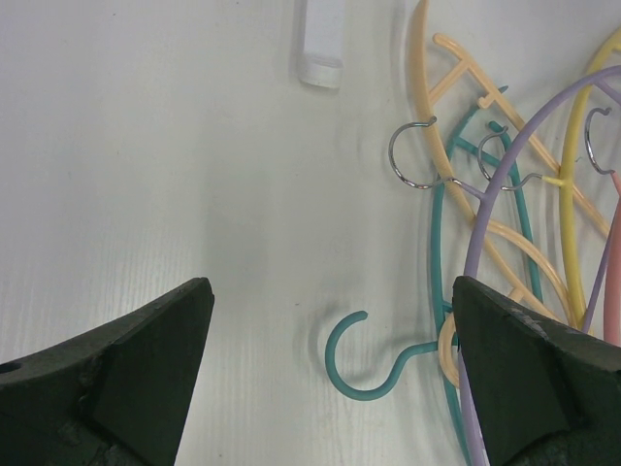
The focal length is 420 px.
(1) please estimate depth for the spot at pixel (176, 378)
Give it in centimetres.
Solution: 11.7 centimetres
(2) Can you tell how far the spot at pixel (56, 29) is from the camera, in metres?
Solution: 0.282 metres
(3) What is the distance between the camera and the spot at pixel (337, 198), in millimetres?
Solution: 308 millimetres
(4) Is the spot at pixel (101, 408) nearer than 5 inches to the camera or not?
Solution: yes
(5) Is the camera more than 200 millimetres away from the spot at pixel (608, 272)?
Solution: yes
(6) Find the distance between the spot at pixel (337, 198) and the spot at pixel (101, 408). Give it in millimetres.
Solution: 242 millimetres
